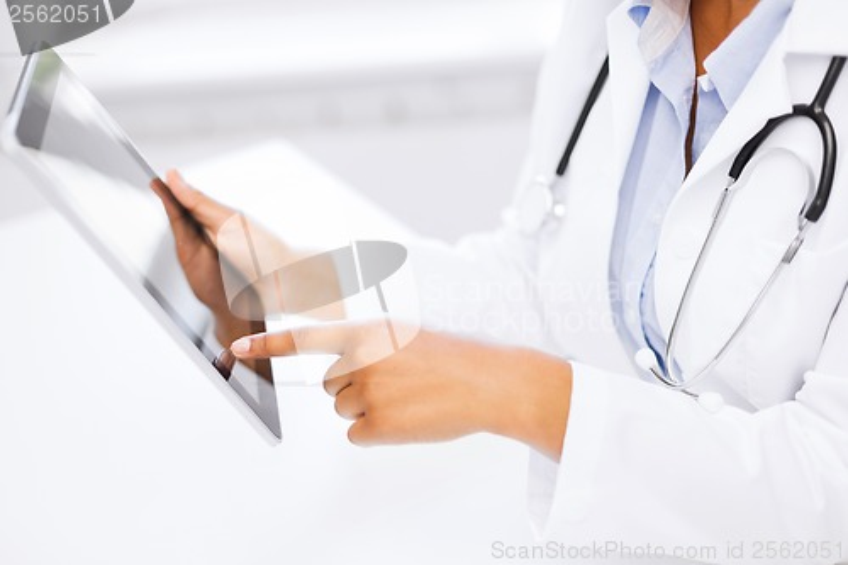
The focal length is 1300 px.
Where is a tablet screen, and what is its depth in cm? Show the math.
Pixel: (116, 202)
Edge pixels: (24, 70), (278, 436)
Apparent size = √((278 − 24)² + (436 − 70)²) = 446 px
Actual size ≈ 27.2 cm
Depth = focal length × actual size ÷ apparent size = 1300 × 27.2 ÷ 446 = 79.3 cm
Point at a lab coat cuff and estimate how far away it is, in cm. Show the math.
Pixel: (575, 460)
Edge pixels: (545, 538), (599, 370)
Apparent size = √((599 − 545)² + (538 − 370)²) = 176 px
Actual size ≈ 11.4 cm
Depth = focal length × actual size ÷ apparent size = 1300 × 11.4 ÷ 176 = 84.2 cm
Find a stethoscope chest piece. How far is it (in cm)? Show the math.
Pixel: (538, 206)
Edge pixels: (526, 233), (548, 179)
Apparent size = √((548 − 526)² + (233 − 179)²) = 58 px
Actual size ≈ 4.8 cm
Depth = focal length × actual size ÷ apparent size = 1300 × 4.8 ÷ 58 = 107.6 cm
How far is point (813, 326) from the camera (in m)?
0.854
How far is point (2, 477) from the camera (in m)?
0.974
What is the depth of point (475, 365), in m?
0.815
